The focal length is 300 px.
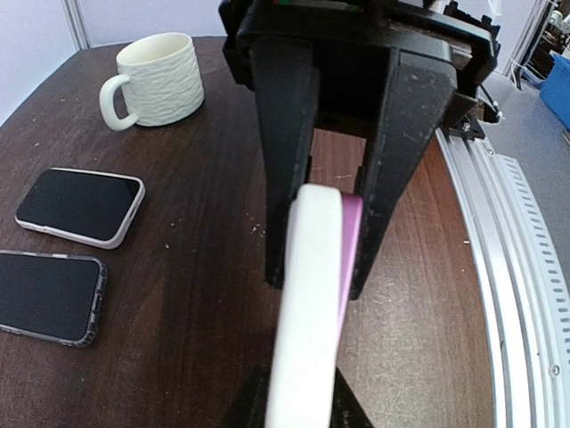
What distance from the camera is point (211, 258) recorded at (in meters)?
0.232

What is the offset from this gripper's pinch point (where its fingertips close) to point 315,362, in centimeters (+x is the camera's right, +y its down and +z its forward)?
(0.3, -2.5, -3.7)

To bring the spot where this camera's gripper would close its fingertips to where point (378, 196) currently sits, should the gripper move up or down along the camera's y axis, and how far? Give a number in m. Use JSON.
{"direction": "up", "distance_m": 0.061}

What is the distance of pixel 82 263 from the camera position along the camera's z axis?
8.16 inches

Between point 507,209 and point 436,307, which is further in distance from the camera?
point 507,209

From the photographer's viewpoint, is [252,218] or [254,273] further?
[252,218]

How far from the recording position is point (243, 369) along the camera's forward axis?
0.608ft

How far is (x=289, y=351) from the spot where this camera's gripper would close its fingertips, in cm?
4.5

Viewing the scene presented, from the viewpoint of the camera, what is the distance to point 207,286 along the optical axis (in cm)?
21.8

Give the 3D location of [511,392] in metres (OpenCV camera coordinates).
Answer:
(0.179, 0.138, 0.173)

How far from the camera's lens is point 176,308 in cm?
20.6

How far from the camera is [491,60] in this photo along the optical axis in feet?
0.260

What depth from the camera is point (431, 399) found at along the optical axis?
0.176 m

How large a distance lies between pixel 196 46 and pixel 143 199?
0.356m

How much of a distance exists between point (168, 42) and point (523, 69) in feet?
2.328

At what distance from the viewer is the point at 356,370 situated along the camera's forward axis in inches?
7.43

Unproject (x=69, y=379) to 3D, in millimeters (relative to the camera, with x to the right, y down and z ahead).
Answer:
(-169, 118, 163)

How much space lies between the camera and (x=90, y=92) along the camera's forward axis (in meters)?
0.375

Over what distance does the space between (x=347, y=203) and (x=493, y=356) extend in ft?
0.717

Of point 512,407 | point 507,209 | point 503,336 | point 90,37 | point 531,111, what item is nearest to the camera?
point 512,407

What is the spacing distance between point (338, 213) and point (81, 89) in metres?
0.526

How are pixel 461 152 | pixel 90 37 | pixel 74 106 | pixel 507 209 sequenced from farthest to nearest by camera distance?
pixel 90 37 → pixel 74 106 → pixel 461 152 → pixel 507 209

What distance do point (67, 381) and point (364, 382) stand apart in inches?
8.75

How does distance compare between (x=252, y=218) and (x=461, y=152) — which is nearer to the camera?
(x=252, y=218)

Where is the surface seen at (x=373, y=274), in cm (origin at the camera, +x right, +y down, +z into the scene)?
(6.4, 4.1, 23.2)

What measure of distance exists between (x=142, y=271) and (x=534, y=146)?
1.819ft

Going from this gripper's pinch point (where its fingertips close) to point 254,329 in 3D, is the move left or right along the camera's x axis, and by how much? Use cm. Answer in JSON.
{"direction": "left", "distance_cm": 2.8}
